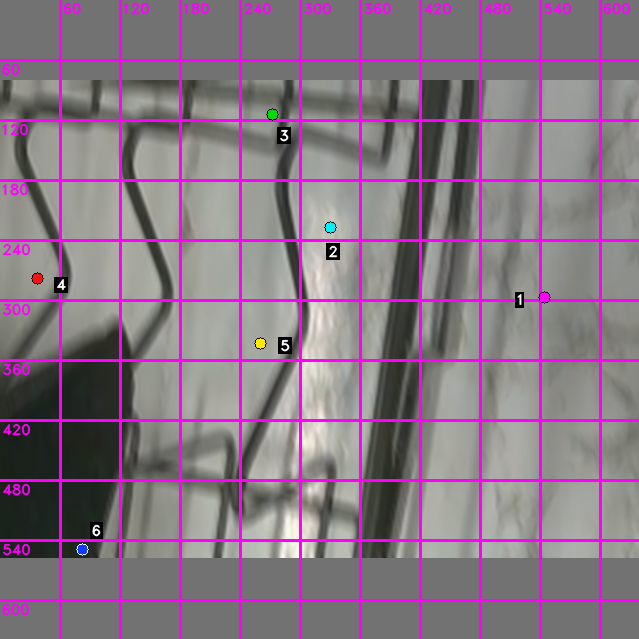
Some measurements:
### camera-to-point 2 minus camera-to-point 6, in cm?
~14.4 cm

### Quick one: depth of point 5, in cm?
~28.8 cm

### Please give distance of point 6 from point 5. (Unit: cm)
~15.6 cm

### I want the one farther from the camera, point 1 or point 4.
point 4

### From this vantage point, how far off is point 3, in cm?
~28.2 cm

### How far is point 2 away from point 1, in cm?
~6.6 cm

